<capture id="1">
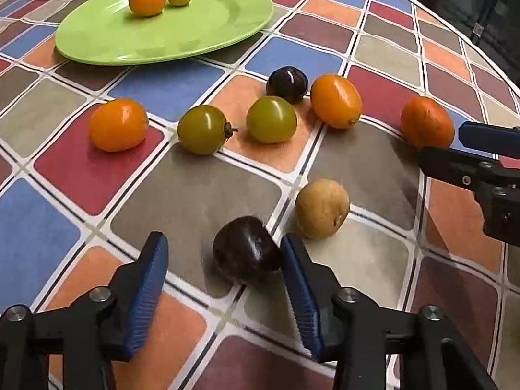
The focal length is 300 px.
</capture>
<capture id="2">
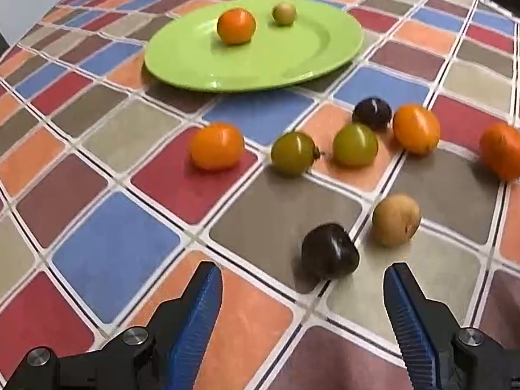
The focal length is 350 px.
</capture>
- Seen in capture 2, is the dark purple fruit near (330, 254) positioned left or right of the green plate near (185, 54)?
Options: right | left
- right
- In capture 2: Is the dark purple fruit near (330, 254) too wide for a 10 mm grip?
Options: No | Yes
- Yes
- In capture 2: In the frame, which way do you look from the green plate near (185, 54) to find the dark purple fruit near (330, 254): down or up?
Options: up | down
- down
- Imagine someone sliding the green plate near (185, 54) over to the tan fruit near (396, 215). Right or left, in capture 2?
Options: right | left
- right
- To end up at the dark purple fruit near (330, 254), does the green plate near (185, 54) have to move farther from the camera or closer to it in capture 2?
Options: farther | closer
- closer
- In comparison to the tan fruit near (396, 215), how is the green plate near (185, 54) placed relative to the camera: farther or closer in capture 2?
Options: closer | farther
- farther
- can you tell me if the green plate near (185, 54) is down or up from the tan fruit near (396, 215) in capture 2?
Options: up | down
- up
